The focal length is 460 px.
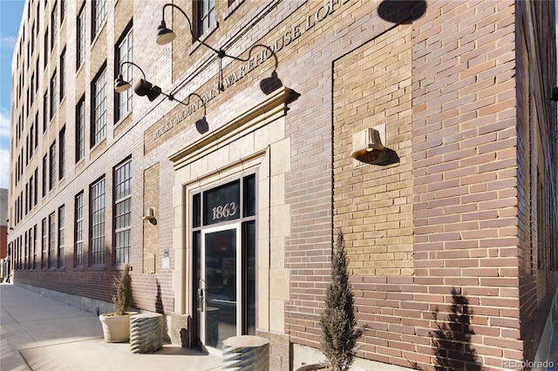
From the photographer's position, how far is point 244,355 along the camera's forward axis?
5.36m

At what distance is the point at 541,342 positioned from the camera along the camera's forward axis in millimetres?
6344

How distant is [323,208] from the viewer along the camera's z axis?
5.74 meters

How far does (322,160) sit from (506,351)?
2944 millimetres

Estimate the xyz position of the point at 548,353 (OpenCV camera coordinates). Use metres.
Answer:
(4.59, 2.85, 7.88)

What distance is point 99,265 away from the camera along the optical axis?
14.2m

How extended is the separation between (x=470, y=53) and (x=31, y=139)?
30.3m

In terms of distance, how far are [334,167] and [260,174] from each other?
1.67 meters

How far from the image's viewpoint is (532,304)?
521 cm

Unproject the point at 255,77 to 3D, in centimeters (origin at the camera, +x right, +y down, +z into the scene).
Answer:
(-38, -171, 731)

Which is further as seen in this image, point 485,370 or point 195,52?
point 195,52

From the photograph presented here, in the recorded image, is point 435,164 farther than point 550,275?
No

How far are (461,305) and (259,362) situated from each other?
8.22 ft

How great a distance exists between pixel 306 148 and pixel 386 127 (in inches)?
53.7

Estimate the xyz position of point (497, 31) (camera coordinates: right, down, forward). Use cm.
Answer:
(193, -136, 410)

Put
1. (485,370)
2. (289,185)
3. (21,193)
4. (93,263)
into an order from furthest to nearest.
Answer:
(21,193)
(93,263)
(289,185)
(485,370)

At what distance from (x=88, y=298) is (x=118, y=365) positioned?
8.20 m

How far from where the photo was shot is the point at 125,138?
12.5m

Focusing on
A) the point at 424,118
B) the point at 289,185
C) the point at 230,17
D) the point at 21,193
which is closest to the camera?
the point at 424,118

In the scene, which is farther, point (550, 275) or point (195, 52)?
point (550, 275)

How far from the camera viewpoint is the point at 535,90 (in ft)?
22.9

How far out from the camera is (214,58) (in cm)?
838

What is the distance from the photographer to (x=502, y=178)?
393cm
